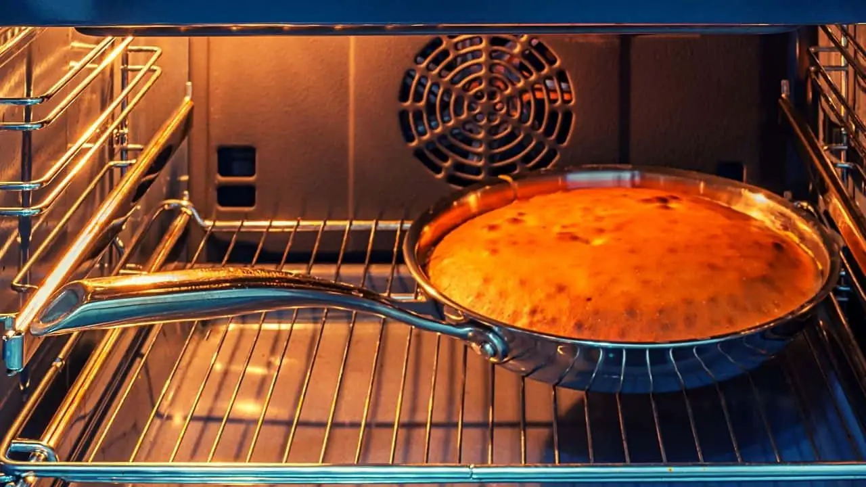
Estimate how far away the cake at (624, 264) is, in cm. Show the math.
Endpoints: (427, 264), (817, 264)
Real size: about 25.6 cm
Apparent size = 817 - 427 = 390 px
Focal length: about 1990 px
Distance = focal length * real size / apparent size = 1990 * 25.6 / 390 = 130.6 cm
